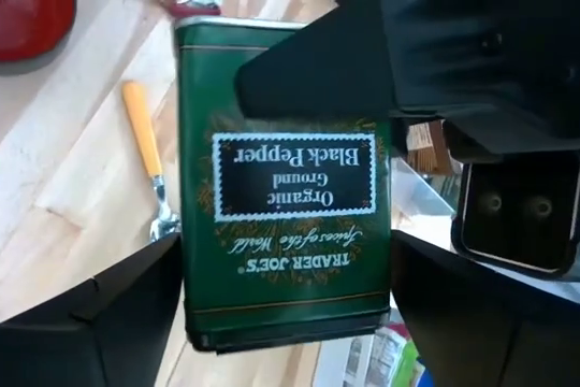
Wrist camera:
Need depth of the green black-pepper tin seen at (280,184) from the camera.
about 8.7 cm

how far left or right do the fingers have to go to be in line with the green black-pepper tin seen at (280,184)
0.5 cm to the left

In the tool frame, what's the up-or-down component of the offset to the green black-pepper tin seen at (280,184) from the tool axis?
2.7 cm up

